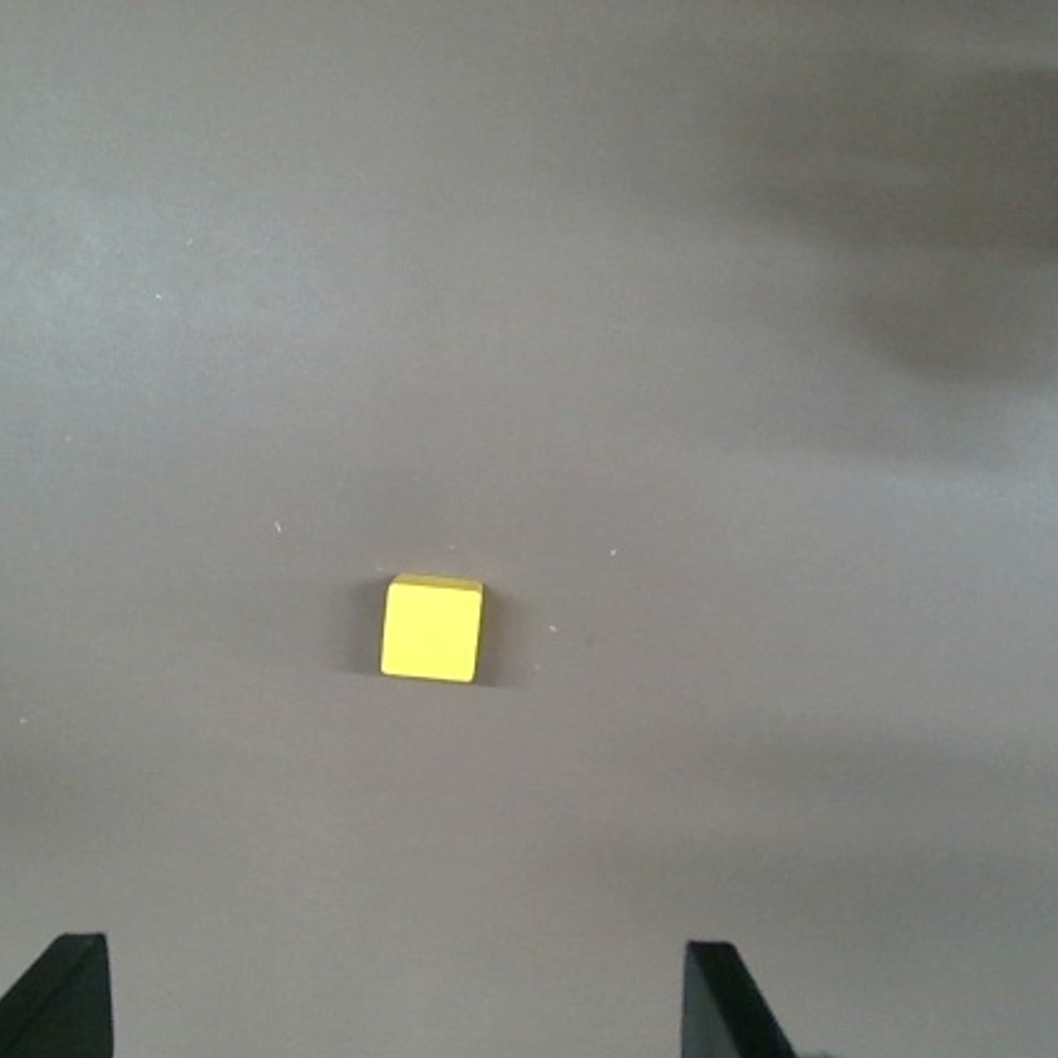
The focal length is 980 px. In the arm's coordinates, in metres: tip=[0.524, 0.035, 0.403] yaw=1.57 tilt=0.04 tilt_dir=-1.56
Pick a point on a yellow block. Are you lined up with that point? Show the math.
Yellow block: at (433, 612)
Spot straight below the gripper: (468, 644)
Gap right in the picture ≈ -0.018 m
Gap up in the picture ≈ 0.018 m
Picture right, in the arm's axes = (cos(yaw), sin(yaw)) = (cos(1.57), sin(1.57)) = (0.001, 1.000)
Picture up, in the arm's axes = (-sin(yaw), cos(yaw)) = (-1.000, 0.001)
Move = gap right × picture right + gap up × picture up = -0.018 × (0.001, 1.000) + 0.018 × (-1.000, 0.001) = (-0.018, -0.018) m
Goal = tip + move = (0.524, 0.035) + (-0.018, -0.018) = (0.506, 0.017) m
Length of the move = √((-0.018)² + (-0.018)²) = 0.025 m
Lined up (within 0.02 m)? 0.025 ≥ 0.02, so no
